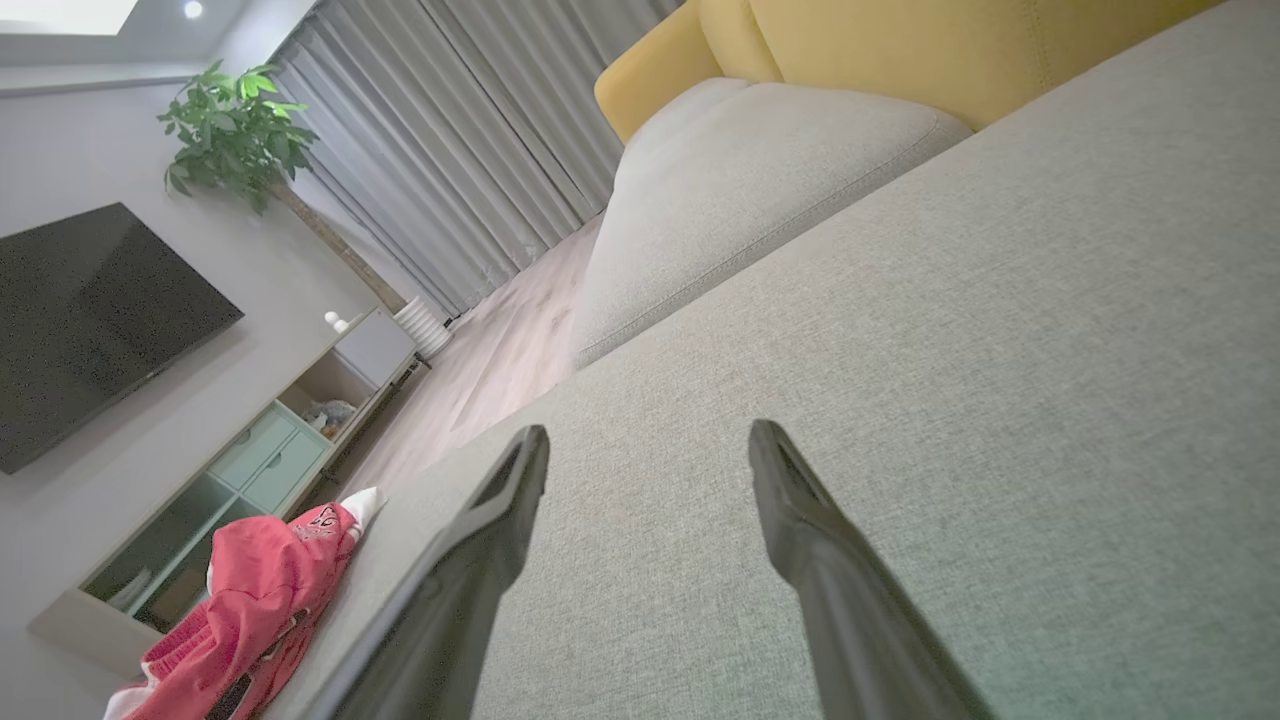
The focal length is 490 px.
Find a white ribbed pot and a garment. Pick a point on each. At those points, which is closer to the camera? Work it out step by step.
White ribbed pot: at (415, 318), depth ≈ 330.9 cm
Garment: at (220, 666), depth ≈ 34.6 cm
Compare the depths: 34.6 < 330.9
Closer to the camera: garment
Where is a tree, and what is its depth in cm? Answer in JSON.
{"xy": [242, 138], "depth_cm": 260.3}
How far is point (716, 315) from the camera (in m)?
0.39
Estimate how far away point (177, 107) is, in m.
2.53
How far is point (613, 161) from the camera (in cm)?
347.6
